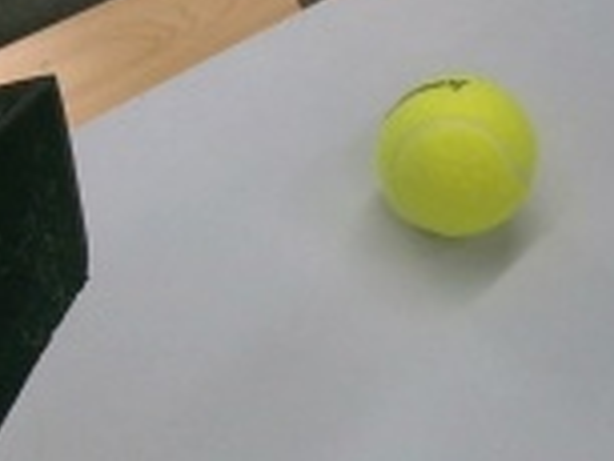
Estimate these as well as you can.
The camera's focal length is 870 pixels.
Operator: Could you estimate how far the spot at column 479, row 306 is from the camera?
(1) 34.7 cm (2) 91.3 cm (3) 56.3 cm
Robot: (1) 34.7 cm
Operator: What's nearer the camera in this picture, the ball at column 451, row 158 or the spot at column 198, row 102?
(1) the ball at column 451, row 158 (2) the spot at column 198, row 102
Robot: (1) the ball at column 451, row 158
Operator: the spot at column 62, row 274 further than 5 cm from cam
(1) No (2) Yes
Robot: (2) Yes
